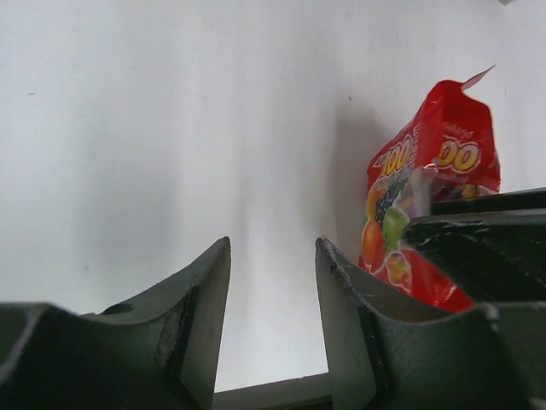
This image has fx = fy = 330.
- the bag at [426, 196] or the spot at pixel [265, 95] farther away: spot at pixel [265, 95]
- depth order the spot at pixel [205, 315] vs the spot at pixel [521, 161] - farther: spot at pixel [521, 161]
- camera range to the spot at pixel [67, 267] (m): 0.22
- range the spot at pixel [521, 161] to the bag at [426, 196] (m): 0.29
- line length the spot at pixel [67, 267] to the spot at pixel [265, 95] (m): 0.20
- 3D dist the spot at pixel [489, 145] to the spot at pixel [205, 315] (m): 0.20
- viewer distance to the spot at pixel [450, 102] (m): 0.20
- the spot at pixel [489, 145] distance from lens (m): 0.20
